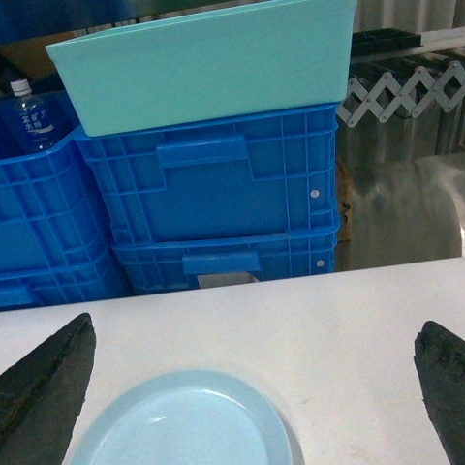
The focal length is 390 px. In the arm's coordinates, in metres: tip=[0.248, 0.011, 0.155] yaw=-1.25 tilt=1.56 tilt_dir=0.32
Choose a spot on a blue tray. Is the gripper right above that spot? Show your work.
Blue tray: at (185, 421)
Going straight down, the gripper lands: below the image
Error right in the image: about -0.085 m
Error up in the image: about 0.144 m
Image right, in the arm's axes = (cos(yaw), sin(yaw)) = (cos(-1.25), sin(-1.25)) = (0.315, -0.949)
Image up, in the arm's axes = (-sin(yaw), cos(yaw)) = (0.949, 0.315)
Move = error right * image right + error up * image up = -0.085 * (0.315, -0.949) + 0.144 * (0.949, 0.315) = (0.110, 0.126) m
Target = tip + move = (0.248, 0.011) + (0.110, 0.126) = (0.358, 0.137) m
Distance to move = sqrt(0.110^2 + 0.126^2) = 0.167 m
Lined up (within 0.02 m)? 0.167 >= 0.02, so no
